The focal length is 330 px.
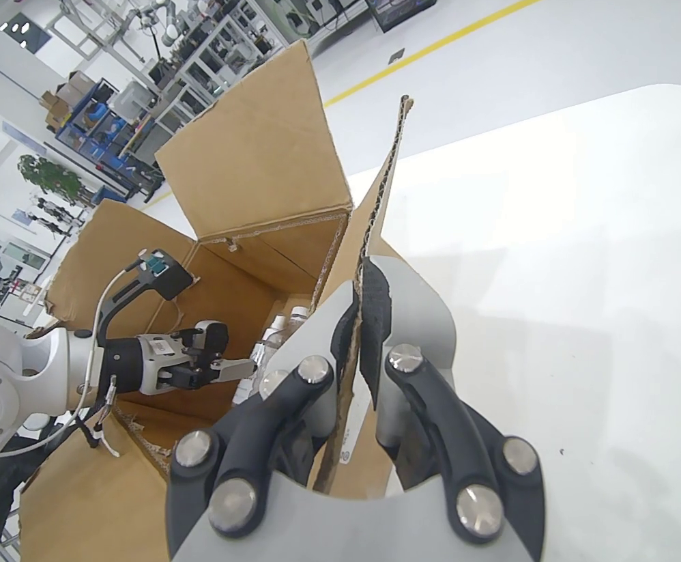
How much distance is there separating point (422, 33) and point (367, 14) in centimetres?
121.9

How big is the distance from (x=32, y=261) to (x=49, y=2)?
4356mm

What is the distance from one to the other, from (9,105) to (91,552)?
7.630 metres

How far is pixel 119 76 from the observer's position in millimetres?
5308

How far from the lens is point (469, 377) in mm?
297

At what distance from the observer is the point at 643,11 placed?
105.4 cm

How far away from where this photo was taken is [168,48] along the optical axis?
4.713 metres

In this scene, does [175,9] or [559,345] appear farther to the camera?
[175,9]

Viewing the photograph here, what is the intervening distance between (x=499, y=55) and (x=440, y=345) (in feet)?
6.271

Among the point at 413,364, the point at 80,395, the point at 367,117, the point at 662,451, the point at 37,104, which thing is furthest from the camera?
the point at 37,104

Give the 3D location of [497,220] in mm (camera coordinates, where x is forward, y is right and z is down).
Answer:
(354, 172, -68)

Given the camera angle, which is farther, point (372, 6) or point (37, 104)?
point (37, 104)

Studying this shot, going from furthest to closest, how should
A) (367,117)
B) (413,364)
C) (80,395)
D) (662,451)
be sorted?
(367,117), (80,395), (662,451), (413,364)

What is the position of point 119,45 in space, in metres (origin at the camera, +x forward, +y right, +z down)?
(5.007, -3.432, -3.636)

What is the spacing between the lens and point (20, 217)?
19.171ft

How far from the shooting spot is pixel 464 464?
62mm

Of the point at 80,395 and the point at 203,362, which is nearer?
the point at 80,395

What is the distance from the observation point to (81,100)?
5.200 m

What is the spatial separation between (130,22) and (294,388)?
22.300ft

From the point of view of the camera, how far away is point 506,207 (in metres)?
0.354

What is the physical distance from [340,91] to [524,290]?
260.8cm

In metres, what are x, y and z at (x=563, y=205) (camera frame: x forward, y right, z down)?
(0.310, 0.223, -0.077)

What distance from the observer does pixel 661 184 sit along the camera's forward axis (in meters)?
0.256
